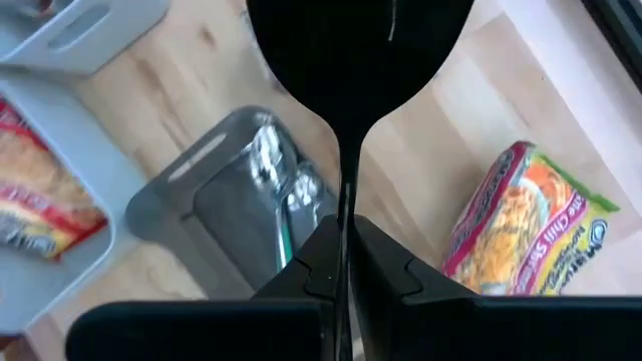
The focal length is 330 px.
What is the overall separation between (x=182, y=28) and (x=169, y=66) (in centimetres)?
3.7

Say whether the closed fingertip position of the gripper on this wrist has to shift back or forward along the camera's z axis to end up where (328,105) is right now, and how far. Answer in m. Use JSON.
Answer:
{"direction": "back", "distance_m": 0.018}

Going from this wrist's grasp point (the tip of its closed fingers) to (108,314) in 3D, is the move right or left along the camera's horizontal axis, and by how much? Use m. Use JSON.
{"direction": "left", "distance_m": 0.033}

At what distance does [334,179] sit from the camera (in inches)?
11.83

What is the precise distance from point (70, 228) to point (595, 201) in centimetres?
44.7

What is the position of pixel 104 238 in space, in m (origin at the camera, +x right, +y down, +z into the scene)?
(-0.214, 0.060, 0.323)

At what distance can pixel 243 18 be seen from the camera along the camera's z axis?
11.63 inches

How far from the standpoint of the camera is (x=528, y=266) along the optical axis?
24.2 centimetres

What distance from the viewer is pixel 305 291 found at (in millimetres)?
61

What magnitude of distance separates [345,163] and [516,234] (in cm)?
19.9

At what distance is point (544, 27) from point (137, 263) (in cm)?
43.2

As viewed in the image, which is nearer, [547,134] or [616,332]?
[616,332]

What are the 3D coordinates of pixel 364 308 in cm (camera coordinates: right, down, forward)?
(1.2, 3.3, 8.3)

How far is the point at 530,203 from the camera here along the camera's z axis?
0.24 metres

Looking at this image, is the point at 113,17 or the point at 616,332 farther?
the point at 113,17

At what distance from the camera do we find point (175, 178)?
1.030ft

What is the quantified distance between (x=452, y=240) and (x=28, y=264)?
0.37 meters

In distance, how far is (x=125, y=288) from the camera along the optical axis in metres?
0.33

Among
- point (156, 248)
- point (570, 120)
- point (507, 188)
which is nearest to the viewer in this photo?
point (507, 188)

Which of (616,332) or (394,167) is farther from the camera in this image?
(394,167)

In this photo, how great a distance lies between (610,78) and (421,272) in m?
0.32

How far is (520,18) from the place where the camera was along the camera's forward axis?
27.4cm

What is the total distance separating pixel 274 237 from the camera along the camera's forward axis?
30.8 cm

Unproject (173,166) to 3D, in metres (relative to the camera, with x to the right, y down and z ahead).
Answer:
(-0.141, -0.011, 0.314)

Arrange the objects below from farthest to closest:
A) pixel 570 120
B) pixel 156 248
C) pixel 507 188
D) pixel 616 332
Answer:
pixel 156 248 > pixel 570 120 > pixel 507 188 > pixel 616 332

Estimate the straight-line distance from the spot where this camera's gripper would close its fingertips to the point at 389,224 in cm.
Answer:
20.0

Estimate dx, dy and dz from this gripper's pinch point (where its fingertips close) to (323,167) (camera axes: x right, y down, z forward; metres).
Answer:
(-0.006, -0.028, 0.191)
